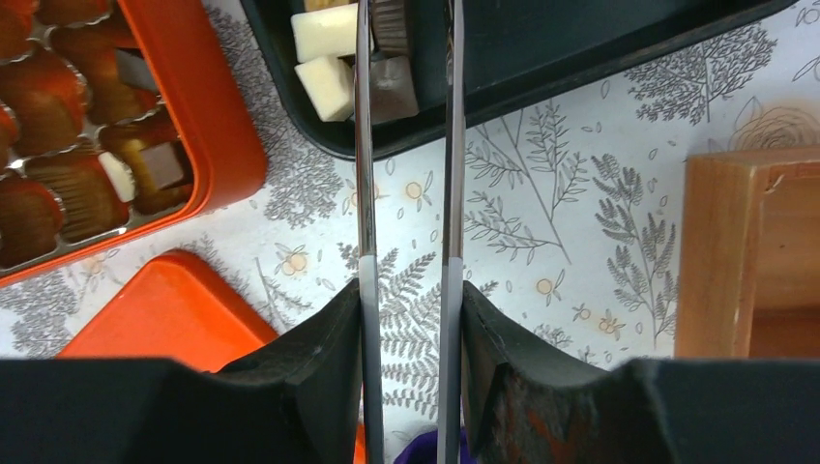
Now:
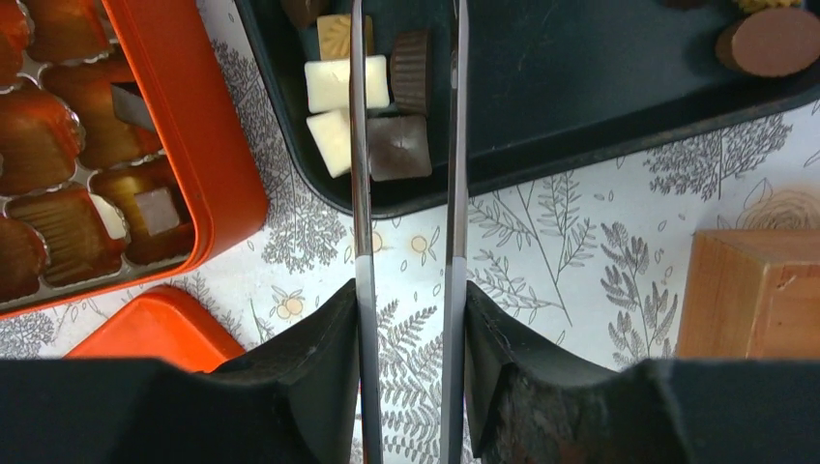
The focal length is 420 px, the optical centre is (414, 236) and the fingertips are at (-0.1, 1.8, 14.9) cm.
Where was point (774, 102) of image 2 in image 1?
[752, 9]
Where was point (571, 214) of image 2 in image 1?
[561, 148]
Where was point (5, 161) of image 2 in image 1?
[22, 127]
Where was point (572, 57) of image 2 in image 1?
out of view
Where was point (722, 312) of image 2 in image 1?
[716, 230]
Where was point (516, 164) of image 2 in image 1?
[500, 97]
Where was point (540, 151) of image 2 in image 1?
[523, 85]
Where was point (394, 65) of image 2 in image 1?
[374, 7]
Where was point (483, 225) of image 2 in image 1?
[474, 167]
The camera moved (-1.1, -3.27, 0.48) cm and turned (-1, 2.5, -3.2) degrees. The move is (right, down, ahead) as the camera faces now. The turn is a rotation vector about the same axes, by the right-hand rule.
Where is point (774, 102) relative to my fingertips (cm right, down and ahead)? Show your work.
Same point in image 1: (752, 9)
Lens distortion: small
Corrected for the turn = (752, 9) rotated by (1, -2.5, 3.2) degrees = (738, 26)
Shift in y = 26 - 102 = -76 px
Pixels from centre = 26 - 236 = -210 px
Depth = (focal length × move down - pixels from centre × move ahead) / shift = (420 × (-3.27) - (-210) × 0.48) / (-76) = (-1373.4 - (-100.8)) / (-76) = -1272.6 / (-76) = 16.7 cm
Right of the camera ≈ 14.5 cm
Down from the camera ≈ -5.4 cm
From the fingertips = (right, down, depth) - fingertips = (14.5, -5.4, 16.7) - (-0.1, 1.8, 14.9) = (14.6, -7.2, 1.8) cm
Would closing now pinch that exact spot? no
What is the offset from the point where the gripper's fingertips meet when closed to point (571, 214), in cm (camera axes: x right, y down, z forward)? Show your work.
Same point in image 1: (561, 148)
Lens distortion: small
Corrected for the turn = (561, 148) rotated by (1, -2.5, 3.2) degrees = (546, 149)
Shift in y = 149 - 214 = -65 px
Pixels from centre = 149 - 236 = -87 px
Depth = (focal length × move down - pixels from centre × move ahead) / shift = (420 × (-3.27) - (-87) × 0.48) / (-65) = (-1373.4 - (-41.76)) / (-65) = -1331.64 / (-65) = 20.5 cm
Right of the camera = (x - centre x) × depth / focal length = (571 - 414) × 20.5 / 420 = 7.7 cm
Down from the camera = (y - centre y) × depth / focal length = (214 - 236) × 20.5 / 420 = -1.1 cm
From the fingertips = (right, down, depth) - fingertips = (7.7, -1.1, 20.5) - (-0.1, 1.8, 14.9) = (7.8, -2.9, 5.6) cm
Would closing now pinch that exact spot? no
